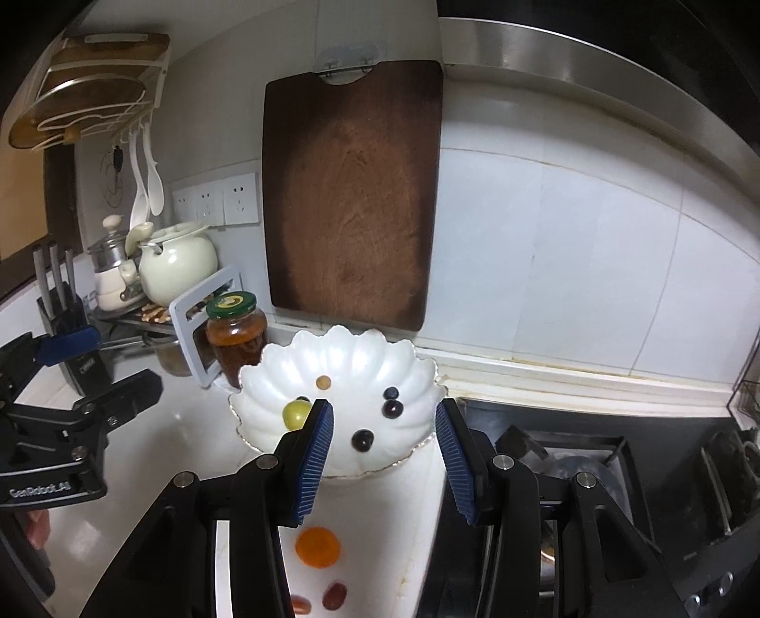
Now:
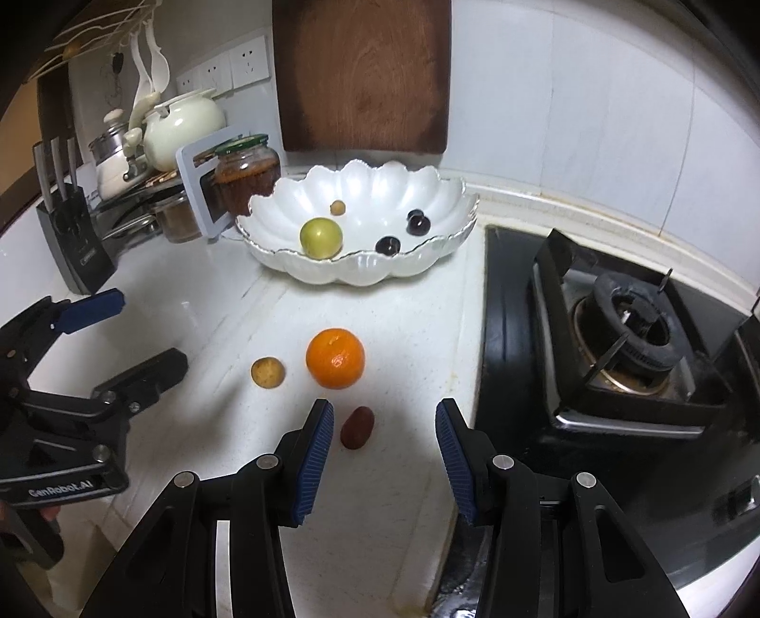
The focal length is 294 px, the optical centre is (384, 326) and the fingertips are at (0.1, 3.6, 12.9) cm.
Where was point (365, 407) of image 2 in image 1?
[338, 584]
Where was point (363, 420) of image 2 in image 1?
[337, 593]
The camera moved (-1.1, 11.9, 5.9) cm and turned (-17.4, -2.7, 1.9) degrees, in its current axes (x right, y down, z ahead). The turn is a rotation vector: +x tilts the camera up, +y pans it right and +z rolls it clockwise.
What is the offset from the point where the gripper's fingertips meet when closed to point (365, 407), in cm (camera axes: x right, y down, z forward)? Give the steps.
Match in image 1: (338, 584)
Lens distortion: too large to triangulate
Estimated depth ~ 20.0 cm
Right of the camera ~ -1.3 cm
Down from the camera ~ 5.7 cm
From the fingertips = (right, down, depth) - fingertips = (-1.3, 5.7, 20.0) - (0.1, 3.6, 12.9) = (-1.4, 2.1, 7.1) cm
Between the fingers? no
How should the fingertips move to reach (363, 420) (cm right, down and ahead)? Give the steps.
Match in image 1: (337, 593)
Lens distortion: too large to triangulate
Estimated depth ~ 19.1 cm
Right of the camera ~ -1.4 cm
Down from the camera ~ 6.3 cm
From the fingertips = (right, down, depth) - fingertips = (-1.4, 6.3, 19.1) - (0.1, 3.6, 12.9) = (-1.5, 2.7, 6.2) cm
Between the fingers? no
